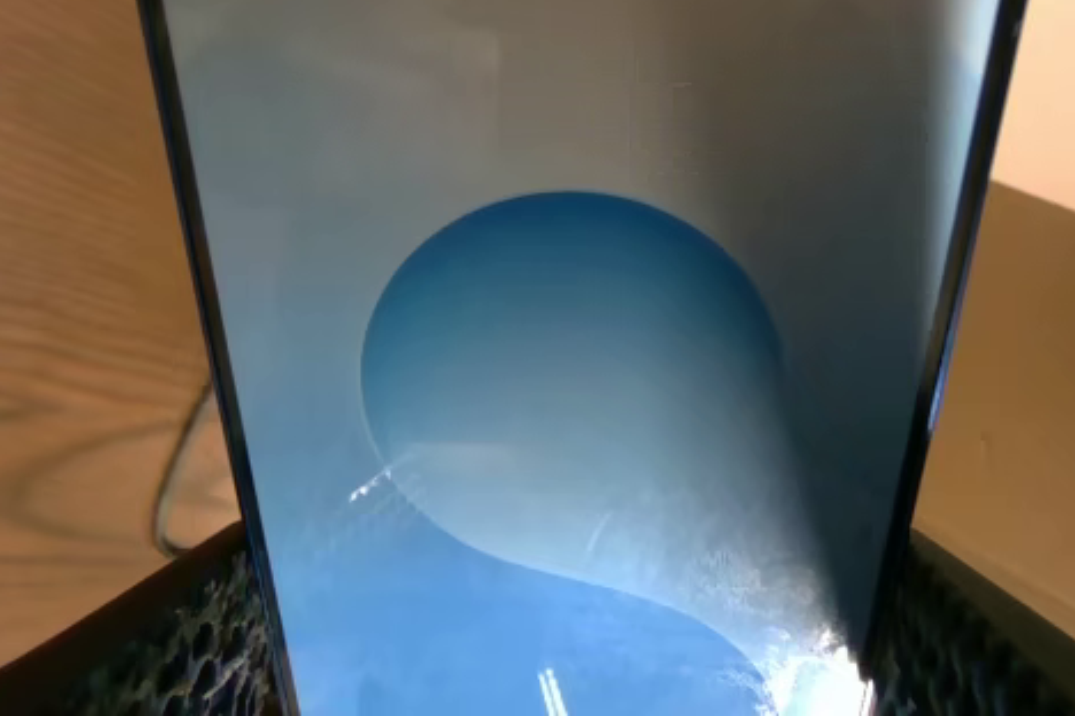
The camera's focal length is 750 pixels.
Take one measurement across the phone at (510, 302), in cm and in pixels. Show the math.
Real size ≈ 7.8 cm
Edges: (200, 302), (959, 302)
Size in pixels = 959 - 200 = 759 px
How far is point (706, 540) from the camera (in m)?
0.085
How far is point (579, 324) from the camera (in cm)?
7.6
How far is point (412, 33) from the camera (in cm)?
6.6
